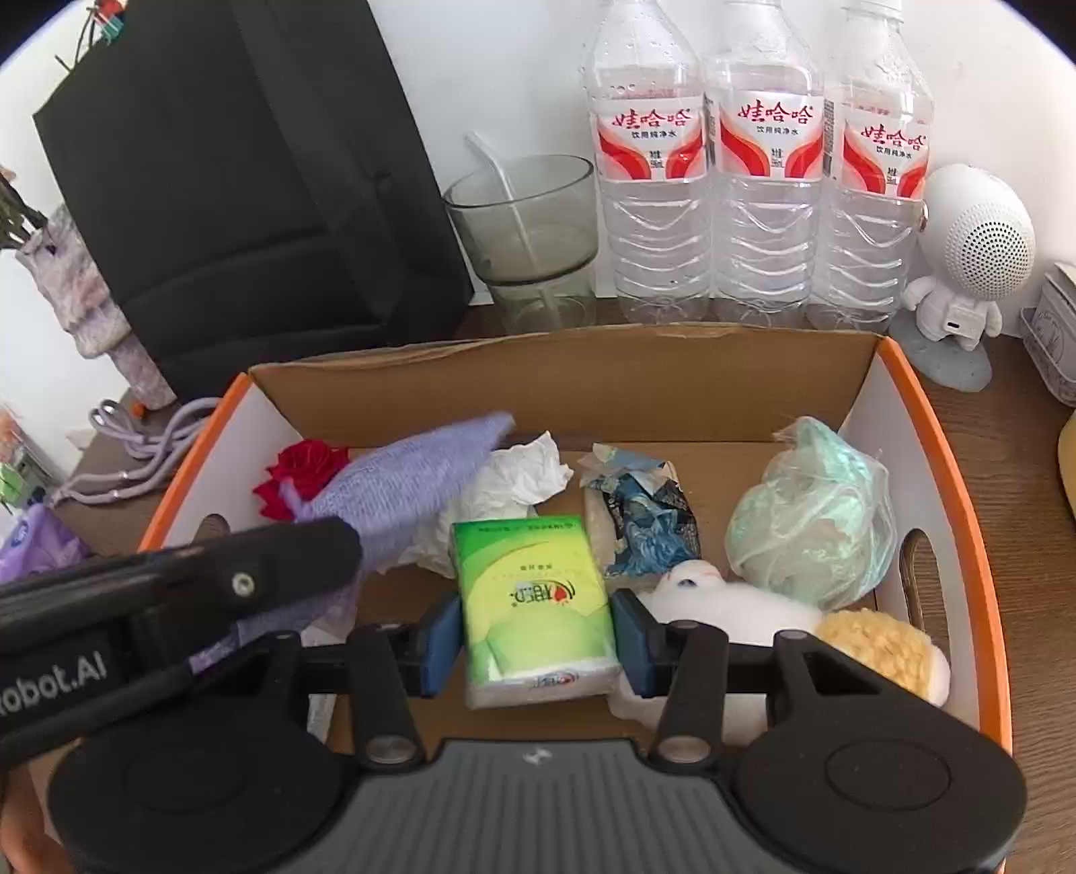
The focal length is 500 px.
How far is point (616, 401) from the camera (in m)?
0.227
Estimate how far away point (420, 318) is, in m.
0.297
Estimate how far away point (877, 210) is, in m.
0.187
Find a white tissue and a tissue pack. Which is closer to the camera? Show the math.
White tissue: pixel (517, 477), depth ≈ 21.3 cm
Tissue pack: pixel (536, 608), depth ≈ 12.6 cm
Compare the depths: 12.6 < 21.3
Closer to the camera: tissue pack
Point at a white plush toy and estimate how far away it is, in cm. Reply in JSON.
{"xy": [693, 589], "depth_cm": 15.3}
